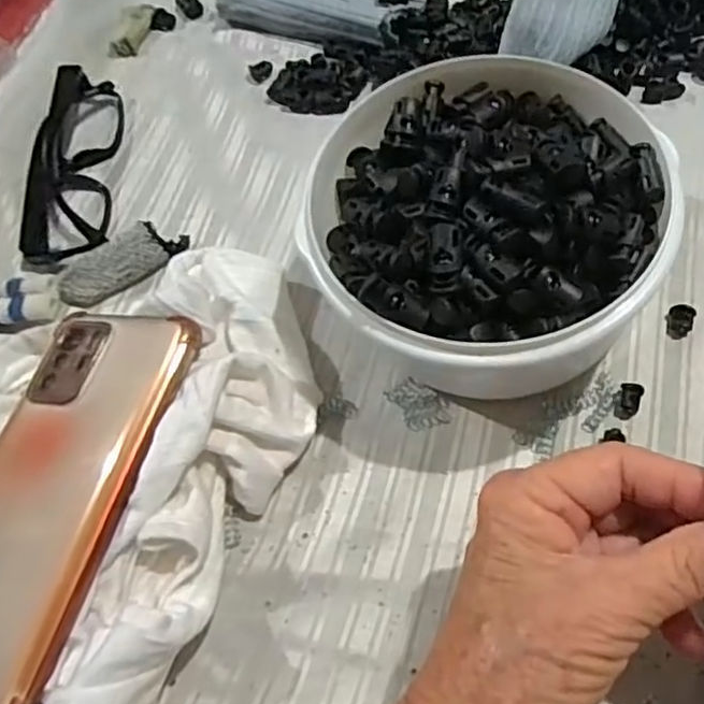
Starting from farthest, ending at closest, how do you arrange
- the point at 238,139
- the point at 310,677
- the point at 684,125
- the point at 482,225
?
1. the point at 238,139
2. the point at 684,125
3. the point at 310,677
4. the point at 482,225

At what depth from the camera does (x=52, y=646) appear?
28.3 cm

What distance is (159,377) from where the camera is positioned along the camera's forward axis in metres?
0.316

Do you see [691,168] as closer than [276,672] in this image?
No

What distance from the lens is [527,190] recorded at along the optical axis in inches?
9.97

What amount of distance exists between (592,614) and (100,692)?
0.172 m

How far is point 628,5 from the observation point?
1.242 feet

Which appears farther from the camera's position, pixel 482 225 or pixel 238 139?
pixel 238 139

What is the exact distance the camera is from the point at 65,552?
0.971 feet

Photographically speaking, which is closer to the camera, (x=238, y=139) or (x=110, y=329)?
(x=110, y=329)

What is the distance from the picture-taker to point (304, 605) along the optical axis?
298 millimetres

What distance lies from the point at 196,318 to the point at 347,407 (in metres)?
0.079

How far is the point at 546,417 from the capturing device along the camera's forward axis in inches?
11.92

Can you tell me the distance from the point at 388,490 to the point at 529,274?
0.116m

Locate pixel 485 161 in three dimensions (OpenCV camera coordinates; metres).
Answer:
(0.055, -0.078, 0.266)

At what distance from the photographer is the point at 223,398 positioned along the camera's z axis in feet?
1.021

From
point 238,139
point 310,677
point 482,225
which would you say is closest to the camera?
point 482,225

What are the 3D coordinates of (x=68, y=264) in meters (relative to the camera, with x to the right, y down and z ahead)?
(-0.139, -0.048, 0.392)

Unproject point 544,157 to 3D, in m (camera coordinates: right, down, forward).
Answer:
(0.081, -0.082, 0.268)

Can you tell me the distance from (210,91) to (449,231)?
0.838 feet

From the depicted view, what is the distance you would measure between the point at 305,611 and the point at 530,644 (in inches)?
5.01

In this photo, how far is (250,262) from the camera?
13.96 inches

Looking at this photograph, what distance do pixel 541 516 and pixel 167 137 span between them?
33.5 centimetres
